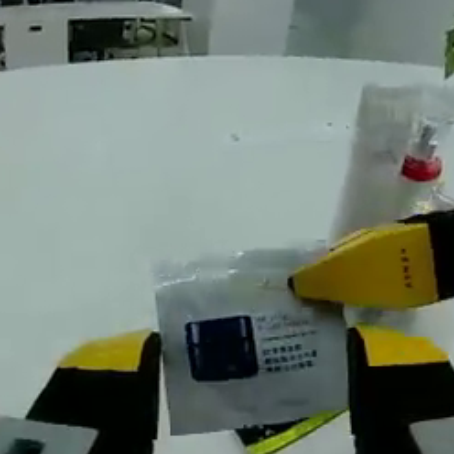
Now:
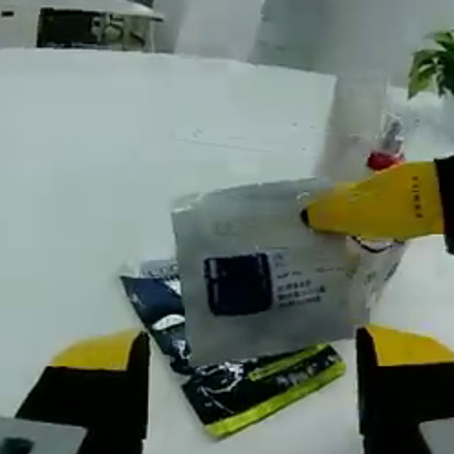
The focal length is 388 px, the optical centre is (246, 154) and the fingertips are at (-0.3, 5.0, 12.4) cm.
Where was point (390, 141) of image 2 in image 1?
[424, 145]
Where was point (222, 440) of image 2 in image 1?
out of view
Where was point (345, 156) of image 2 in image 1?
[373, 172]
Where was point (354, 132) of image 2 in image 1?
[382, 147]
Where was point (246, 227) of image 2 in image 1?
[230, 292]
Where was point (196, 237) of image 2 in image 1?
[180, 299]
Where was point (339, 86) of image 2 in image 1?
[365, 98]
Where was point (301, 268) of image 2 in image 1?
[289, 331]
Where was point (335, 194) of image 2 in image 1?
[322, 262]
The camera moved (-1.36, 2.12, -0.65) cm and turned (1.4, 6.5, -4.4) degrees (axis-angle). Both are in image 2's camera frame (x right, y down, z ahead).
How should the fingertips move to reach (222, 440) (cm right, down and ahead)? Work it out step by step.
In image 1: out of view, so can't triangulate
Estimated depth ≈ 17.6 cm
Right of the camera ≈ -1.4 cm
Down from the camera ≈ 16.2 cm
Offset = (right, down, depth) - fingertips = (-1.4, 16.2, 17.6) - (-0.3, 5.0, 12.4) = (-1.1, 11.2, 5.2) cm
If I closed now, would that point be between the fingertips? no
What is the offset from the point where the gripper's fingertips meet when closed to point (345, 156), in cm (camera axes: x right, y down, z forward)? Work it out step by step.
In image 1: (373, 172)
Lens distortion: small
Without the rotation = (373, 172) rotated by (-1.4, -6.5, 4.4) degrees = (324, 189)
Disparity in y = 189 - 156 = 33 px
Pixels from centre = 189 - 154 = 35 px
Depth = (focal length × move down - pixels from centre × move ahead) / disparity = (388 × 2.12 - 35 × (-0.65)) / 33 = (822.56 - (-22.75)) / 33 = 845.31 / 33 = 25.6 cm
Right of the camera ≈ 6.7 cm
Down from the camera ≈ 0.1 cm
Offset = (right, down, depth) - fingertips = (6.7, 0.1, 25.6) - (-0.3, 5.0, 12.4) = (7.0, -4.9, 13.2) cm
If I closed now, would that point be between the fingertips? no
